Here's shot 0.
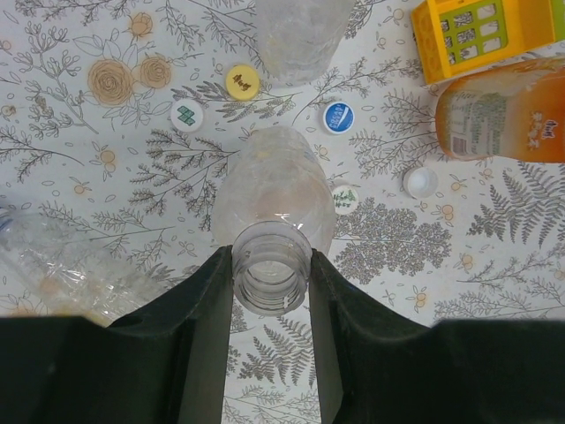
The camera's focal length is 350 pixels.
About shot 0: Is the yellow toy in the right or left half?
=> right
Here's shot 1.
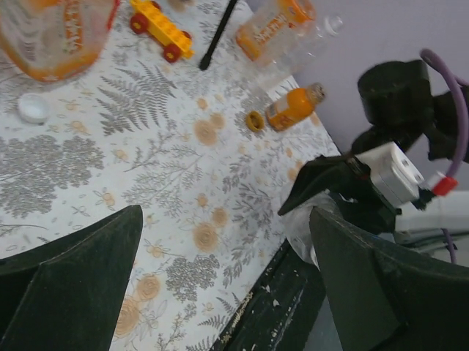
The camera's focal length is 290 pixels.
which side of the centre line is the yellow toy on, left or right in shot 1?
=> left
